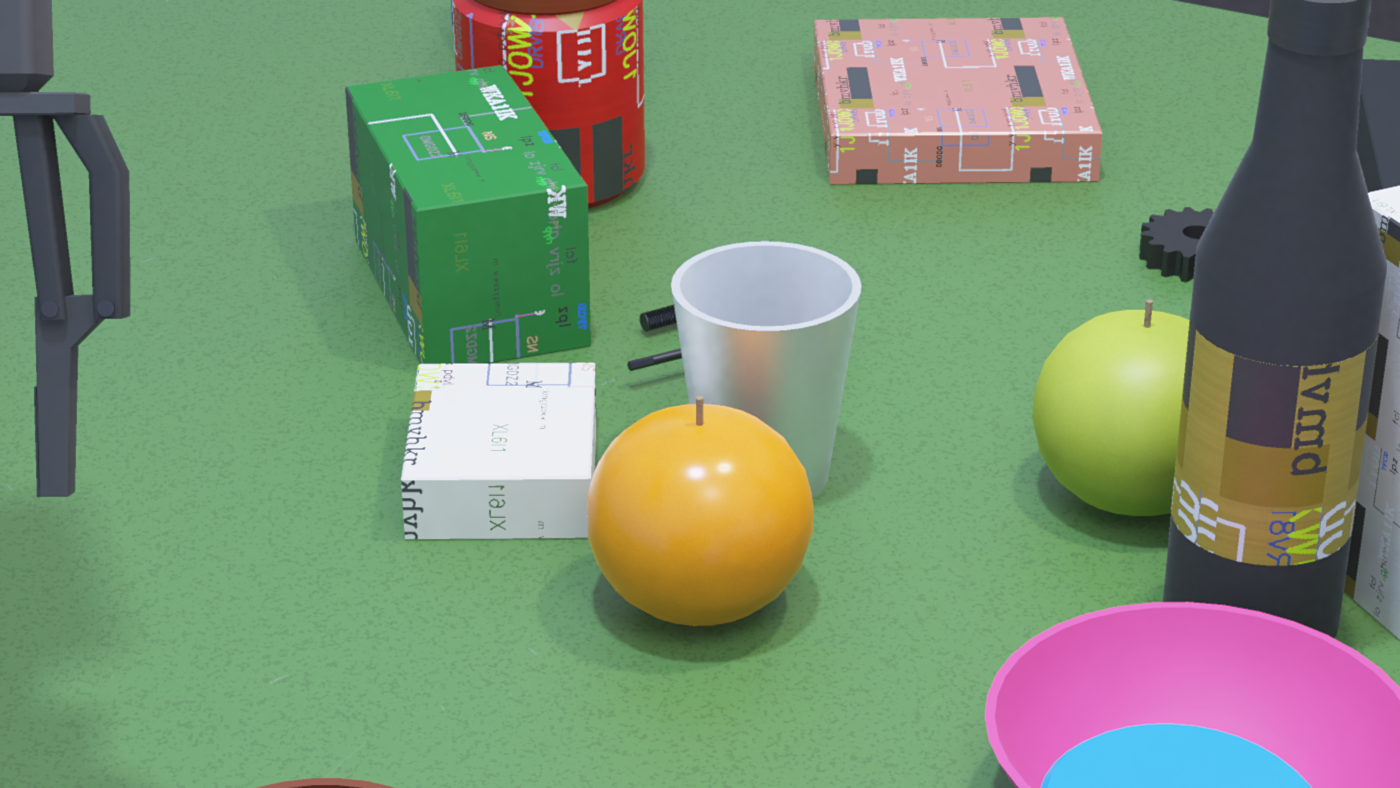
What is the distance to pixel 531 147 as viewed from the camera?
1139 mm

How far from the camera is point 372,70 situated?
138.4 cm

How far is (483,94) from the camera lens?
1.184 metres

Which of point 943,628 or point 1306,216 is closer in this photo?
point 1306,216

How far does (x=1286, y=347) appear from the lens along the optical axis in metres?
0.897

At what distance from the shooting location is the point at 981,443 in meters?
1.082

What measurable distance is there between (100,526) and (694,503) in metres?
0.236

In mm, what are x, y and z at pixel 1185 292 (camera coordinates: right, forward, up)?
(201, 1187, 42)

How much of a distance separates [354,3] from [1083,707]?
0.686 metres

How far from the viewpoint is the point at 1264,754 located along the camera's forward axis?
70.6 cm

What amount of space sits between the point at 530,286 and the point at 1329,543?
0.342 meters

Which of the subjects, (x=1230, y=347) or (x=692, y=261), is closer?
(x=1230, y=347)

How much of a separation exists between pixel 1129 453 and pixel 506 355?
0.267 metres

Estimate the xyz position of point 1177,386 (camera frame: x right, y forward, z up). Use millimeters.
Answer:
(166, 997, 3)

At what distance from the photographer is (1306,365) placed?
0.900 m

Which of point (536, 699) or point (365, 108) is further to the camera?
point (365, 108)

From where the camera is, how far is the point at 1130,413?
0.996 metres

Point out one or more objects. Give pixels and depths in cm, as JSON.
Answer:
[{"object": "cup", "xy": [771, 358], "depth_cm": 100.1}]
